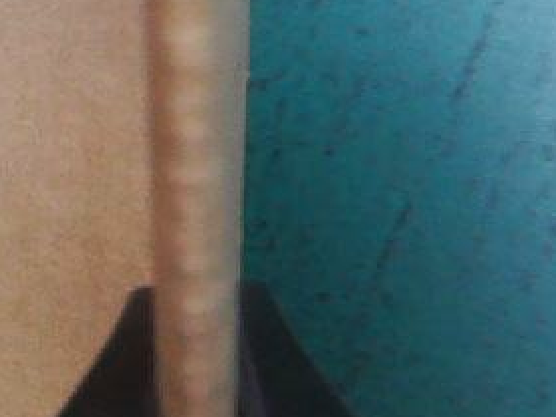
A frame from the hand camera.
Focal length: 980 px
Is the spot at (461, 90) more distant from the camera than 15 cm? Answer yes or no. Yes
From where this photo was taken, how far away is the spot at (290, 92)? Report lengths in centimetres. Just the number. 27.9
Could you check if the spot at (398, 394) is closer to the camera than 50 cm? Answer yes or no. Yes
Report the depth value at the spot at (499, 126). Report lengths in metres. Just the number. 0.260
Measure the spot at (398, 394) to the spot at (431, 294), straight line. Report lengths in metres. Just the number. 0.027
